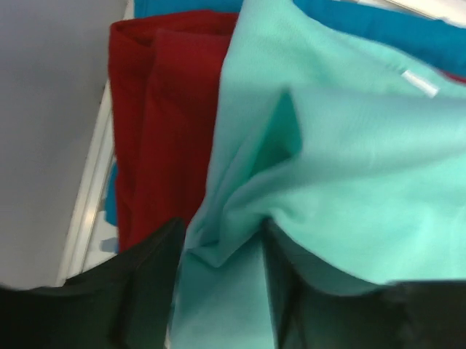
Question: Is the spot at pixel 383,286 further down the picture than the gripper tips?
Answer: yes

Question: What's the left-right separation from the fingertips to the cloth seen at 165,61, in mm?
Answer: left: 27 mm

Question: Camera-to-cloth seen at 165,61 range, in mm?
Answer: ~141 mm

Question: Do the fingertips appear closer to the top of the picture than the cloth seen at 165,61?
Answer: no

